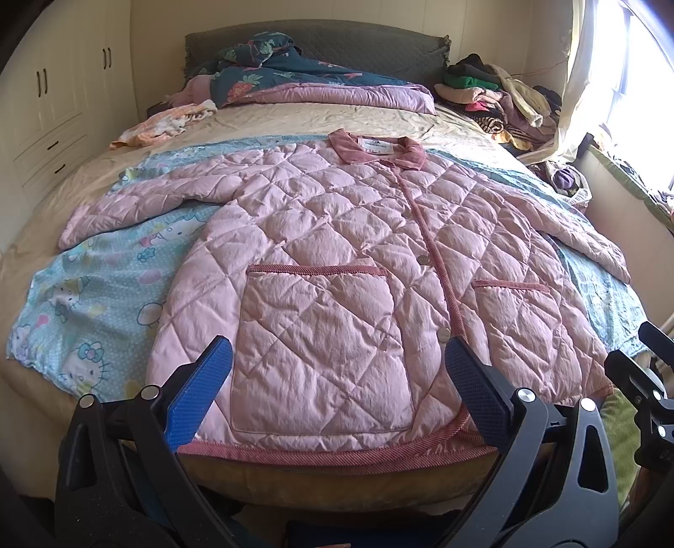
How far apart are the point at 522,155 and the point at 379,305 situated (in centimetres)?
194.0

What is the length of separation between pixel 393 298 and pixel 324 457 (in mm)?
161

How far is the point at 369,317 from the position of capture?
0.763 ft

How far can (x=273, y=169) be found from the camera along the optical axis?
0.440 m

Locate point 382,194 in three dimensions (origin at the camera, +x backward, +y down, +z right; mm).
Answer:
(-420, -123, 77)

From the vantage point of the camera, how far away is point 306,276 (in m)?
0.260

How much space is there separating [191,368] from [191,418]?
1.9cm

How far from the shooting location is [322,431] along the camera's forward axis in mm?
171

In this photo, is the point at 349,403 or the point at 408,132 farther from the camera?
the point at 408,132

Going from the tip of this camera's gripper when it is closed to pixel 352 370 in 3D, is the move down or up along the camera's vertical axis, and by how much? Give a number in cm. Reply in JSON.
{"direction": "down", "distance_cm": 4.8}

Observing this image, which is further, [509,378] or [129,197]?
[129,197]

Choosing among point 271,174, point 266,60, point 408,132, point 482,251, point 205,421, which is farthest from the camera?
point 266,60

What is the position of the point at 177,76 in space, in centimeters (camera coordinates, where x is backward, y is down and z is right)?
(-157.8, -178.9, -148.4)

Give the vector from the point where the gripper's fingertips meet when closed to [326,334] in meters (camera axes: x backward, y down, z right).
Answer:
(-0.087, 0.022, -0.009)

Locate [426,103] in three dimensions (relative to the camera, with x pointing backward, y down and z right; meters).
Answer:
(-1.157, -0.906, 0.494)

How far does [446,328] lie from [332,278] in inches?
4.95

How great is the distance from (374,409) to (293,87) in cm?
137.5

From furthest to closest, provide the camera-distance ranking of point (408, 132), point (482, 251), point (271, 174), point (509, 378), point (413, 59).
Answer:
1. point (413, 59)
2. point (408, 132)
3. point (271, 174)
4. point (482, 251)
5. point (509, 378)

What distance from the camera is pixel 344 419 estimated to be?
176 millimetres

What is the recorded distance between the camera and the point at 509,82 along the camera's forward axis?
4.085ft

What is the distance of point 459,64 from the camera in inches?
52.13

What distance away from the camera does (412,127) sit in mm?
907

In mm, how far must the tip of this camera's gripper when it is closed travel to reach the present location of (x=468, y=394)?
71

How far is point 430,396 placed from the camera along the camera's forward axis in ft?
0.633

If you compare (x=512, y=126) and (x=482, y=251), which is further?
(x=512, y=126)

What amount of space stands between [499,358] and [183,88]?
209.3 cm

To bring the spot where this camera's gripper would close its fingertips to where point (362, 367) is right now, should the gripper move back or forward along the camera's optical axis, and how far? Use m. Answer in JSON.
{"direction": "forward", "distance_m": 0.072}
